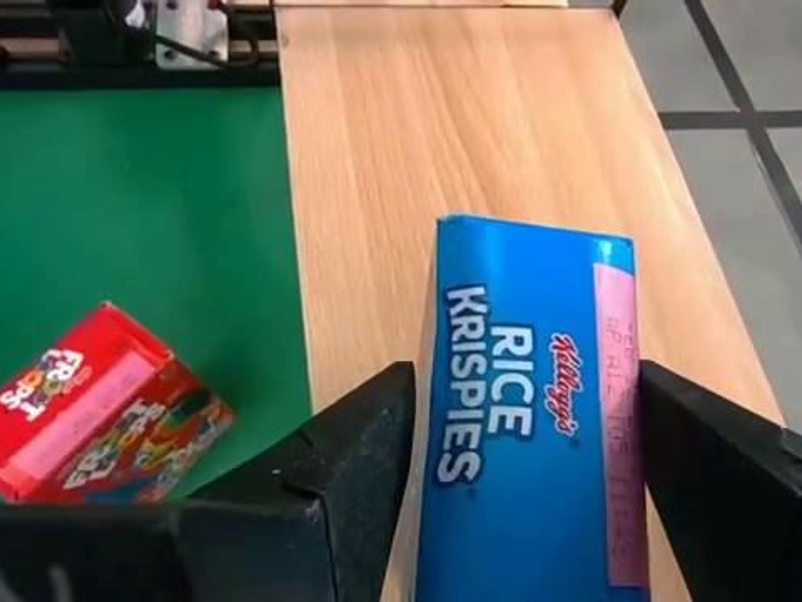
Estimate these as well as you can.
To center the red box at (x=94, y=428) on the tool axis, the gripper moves 6.4 inches to the left and 2.6 inches down.
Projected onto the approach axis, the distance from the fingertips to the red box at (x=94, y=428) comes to 3.3 inches.
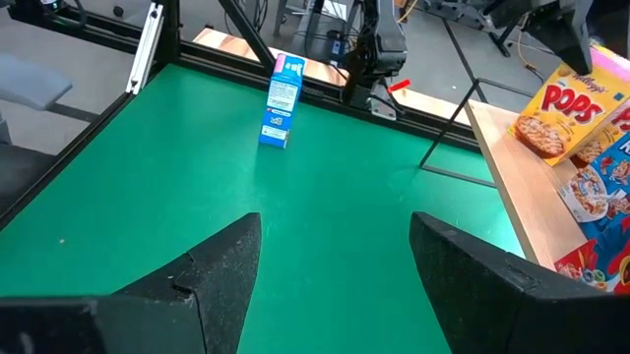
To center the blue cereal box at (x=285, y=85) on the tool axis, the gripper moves 1.8 inches to the left and 0.7 inches up.
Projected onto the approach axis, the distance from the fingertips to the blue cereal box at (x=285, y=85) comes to 13.7 inches.
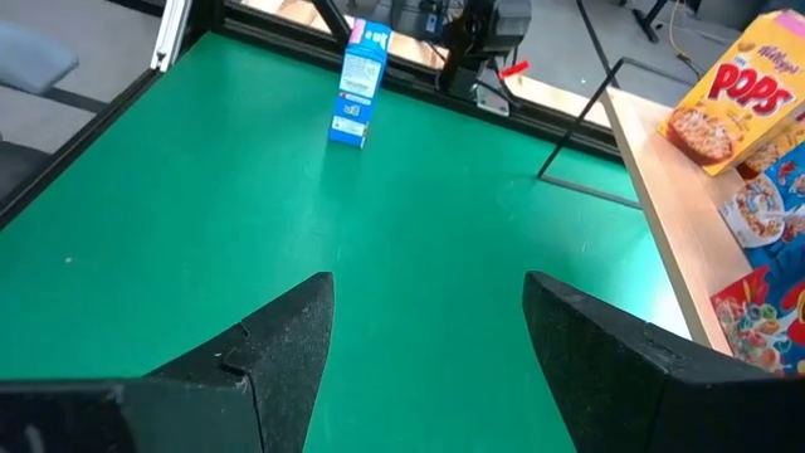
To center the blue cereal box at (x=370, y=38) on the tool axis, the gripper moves 1.6 inches to the left and 3.4 inches up.
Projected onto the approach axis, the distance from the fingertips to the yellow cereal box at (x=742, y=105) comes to 10.6 inches.
